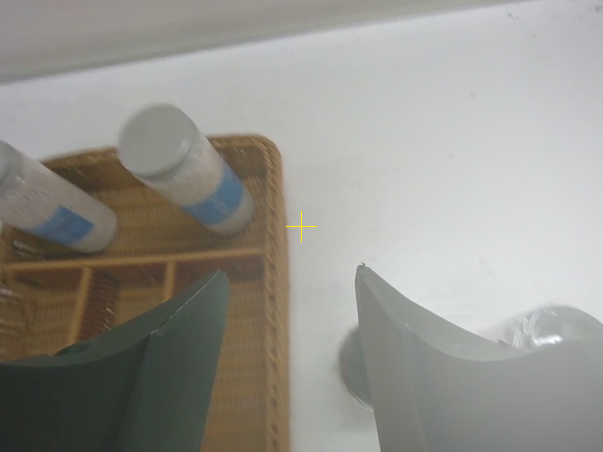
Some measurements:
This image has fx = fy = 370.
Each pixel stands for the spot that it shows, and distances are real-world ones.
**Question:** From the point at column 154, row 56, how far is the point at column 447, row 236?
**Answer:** around 46.7 cm

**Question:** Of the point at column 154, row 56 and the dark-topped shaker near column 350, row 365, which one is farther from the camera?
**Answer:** the point at column 154, row 56

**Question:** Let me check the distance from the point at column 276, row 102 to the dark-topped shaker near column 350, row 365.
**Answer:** around 34.2 cm

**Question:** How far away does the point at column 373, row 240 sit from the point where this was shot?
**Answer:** around 37.9 cm

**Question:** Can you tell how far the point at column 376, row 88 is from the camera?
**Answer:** around 45.3 cm

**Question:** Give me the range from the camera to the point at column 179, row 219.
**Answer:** around 41.0 cm

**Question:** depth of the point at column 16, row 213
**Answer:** around 30.4 cm

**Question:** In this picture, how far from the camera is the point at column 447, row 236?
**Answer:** around 37.2 cm

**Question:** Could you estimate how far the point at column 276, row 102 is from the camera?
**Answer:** around 46.5 cm

